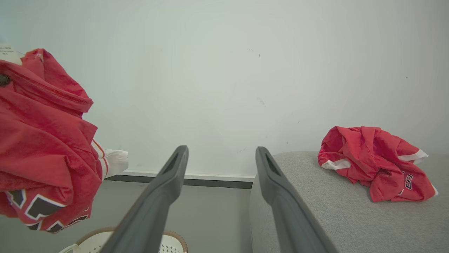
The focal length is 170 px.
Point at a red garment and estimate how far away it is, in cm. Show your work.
Location: (368, 155)
Endpoints: (368, 186), (397, 136)
Size in the image = sqrt((397 - 368)**2 + (186 - 136)**2) = 58 px
True size ~ 10.4 cm
Depth = focal length * true size / size in the image = 170 * 10.4 / 58 = 30.5 cm
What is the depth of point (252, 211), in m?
0.500
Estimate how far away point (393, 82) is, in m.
0.606
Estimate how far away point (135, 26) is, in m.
0.595
